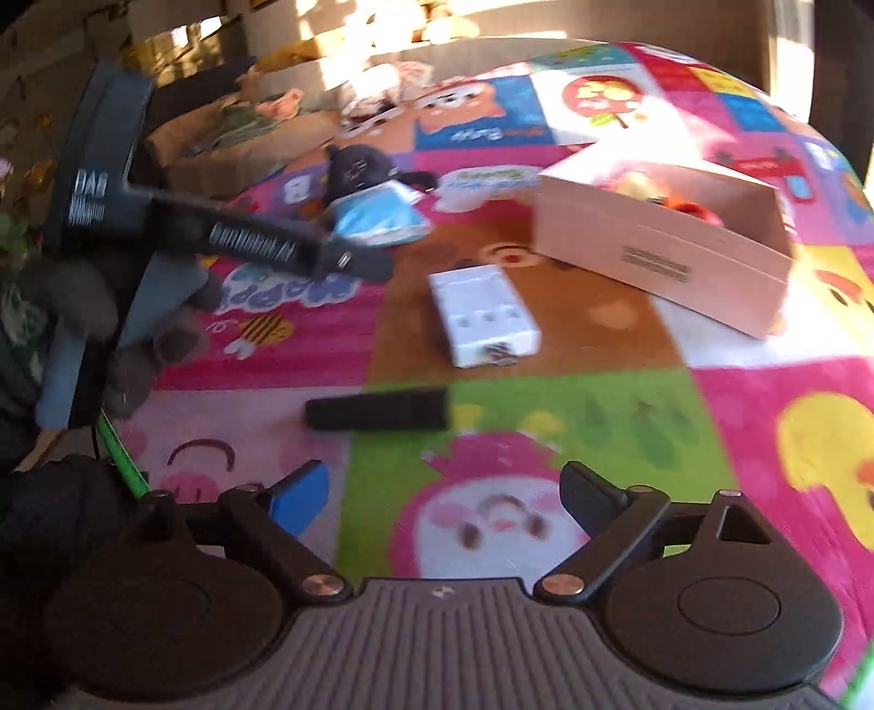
Which way the black plush toy moves to reach the open pink cardboard box at <661, 257>, left or right in the image: right.
If the blue-and-white packet were picked up and set down at the open pink cardboard box at <661, 257>, it would have traveled across the image to the right.
depth from camera, the white charger vs the black plush toy: closer
In this photo, the way the white charger must go, left or right, to reach the open pink cardboard box at <661, 257> is right.
the open pink cardboard box at <661, 257> is the destination; in depth from the camera, the black plush toy goes closer
Vertical direction of the black plush toy from the white charger in the frame: up
